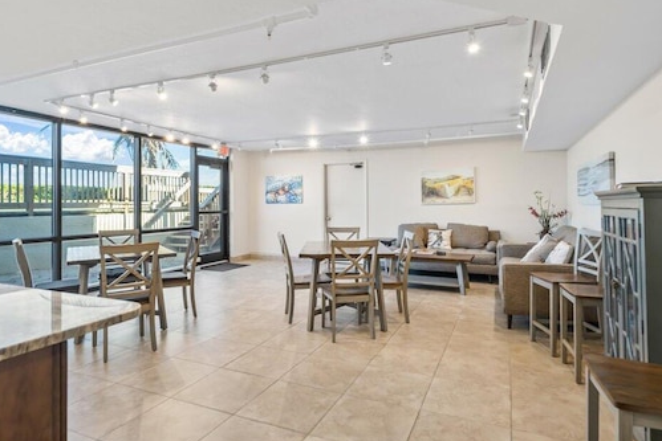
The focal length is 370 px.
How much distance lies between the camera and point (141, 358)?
300 cm

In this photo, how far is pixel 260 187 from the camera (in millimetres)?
8574

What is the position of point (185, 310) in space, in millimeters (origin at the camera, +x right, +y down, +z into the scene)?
(-1696, 1042, 4325)

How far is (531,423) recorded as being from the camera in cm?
213

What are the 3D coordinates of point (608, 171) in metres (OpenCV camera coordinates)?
(2.85, -0.51, 3.87)

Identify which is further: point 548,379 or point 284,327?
point 284,327

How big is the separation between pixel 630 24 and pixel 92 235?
627 cm

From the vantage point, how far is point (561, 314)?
303 centimetres

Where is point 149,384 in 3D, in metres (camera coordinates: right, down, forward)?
(-1.24, 1.12, 2.55)

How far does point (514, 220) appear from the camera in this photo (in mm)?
6749

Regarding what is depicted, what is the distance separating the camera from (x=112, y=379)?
262cm

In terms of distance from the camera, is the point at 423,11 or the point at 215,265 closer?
the point at 423,11

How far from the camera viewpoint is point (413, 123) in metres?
5.43

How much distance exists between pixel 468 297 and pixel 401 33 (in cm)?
363

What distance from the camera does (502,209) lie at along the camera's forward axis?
6819 mm

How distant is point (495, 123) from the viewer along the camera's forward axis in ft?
18.0

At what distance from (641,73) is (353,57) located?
2.11m

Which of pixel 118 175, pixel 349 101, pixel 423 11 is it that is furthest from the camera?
pixel 118 175

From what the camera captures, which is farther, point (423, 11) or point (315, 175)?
point (315, 175)

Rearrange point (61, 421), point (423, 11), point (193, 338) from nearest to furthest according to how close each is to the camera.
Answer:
point (61, 421) < point (423, 11) < point (193, 338)

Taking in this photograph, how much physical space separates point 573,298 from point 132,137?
629 cm

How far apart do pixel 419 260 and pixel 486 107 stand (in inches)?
90.6

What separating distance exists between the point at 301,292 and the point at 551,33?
416cm
